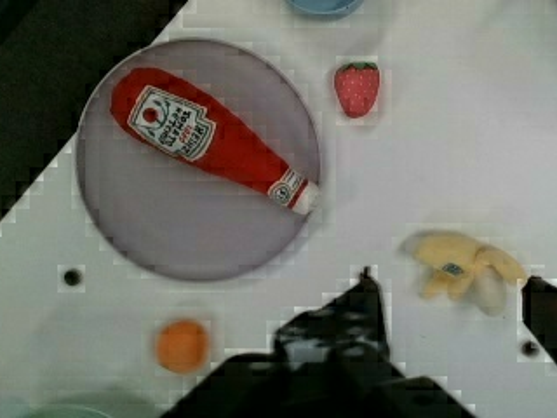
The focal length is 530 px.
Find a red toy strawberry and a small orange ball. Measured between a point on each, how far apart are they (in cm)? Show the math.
Red toy strawberry: at (357, 87), depth ≈ 55.2 cm
Small orange ball: at (183, 345), depth ≈ 55.7 cm
Difference in the image plane ≈ 32.2 cm
Depth difference = 55.7 - 55.2 = 0.5 cm
Total distance = √(difference in the image plane² + depth difference²) = √(32.2² + 0.5²) = 32.2 cm
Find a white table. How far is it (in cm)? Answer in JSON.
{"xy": [514, 157], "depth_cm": 57.6}
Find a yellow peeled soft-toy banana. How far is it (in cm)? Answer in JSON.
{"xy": [462, 265], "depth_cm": 56.4}
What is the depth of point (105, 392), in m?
0.572
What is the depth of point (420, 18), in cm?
58.1
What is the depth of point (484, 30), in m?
0.581
